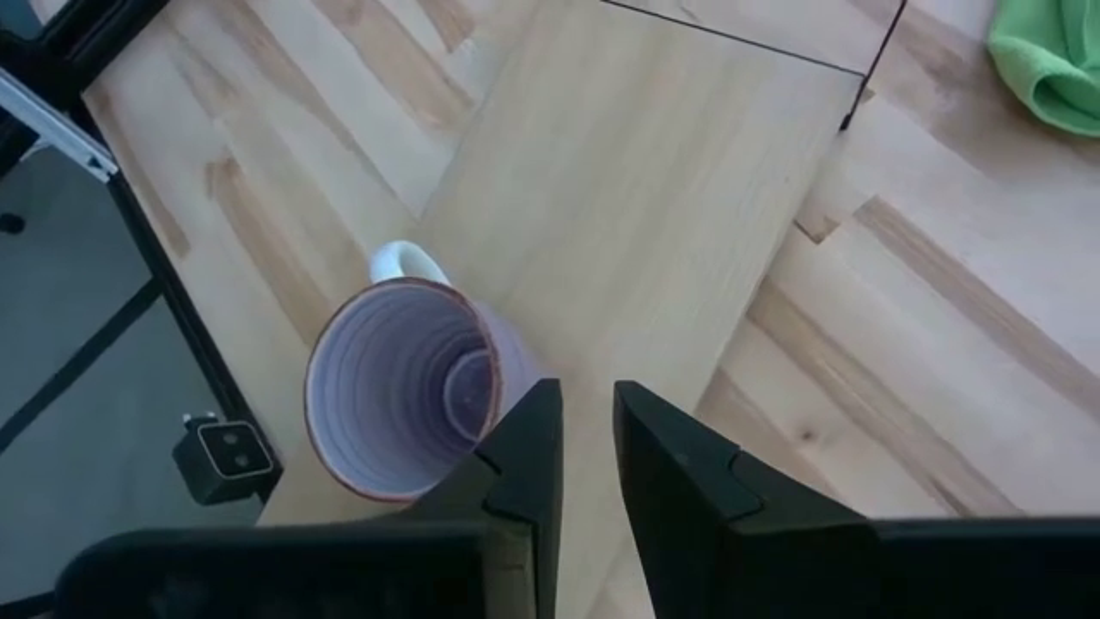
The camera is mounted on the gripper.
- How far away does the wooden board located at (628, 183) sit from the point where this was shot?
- 31.4 cm
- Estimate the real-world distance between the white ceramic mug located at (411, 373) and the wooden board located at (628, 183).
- 15.6 cm
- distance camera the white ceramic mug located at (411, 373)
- 28.2 cm
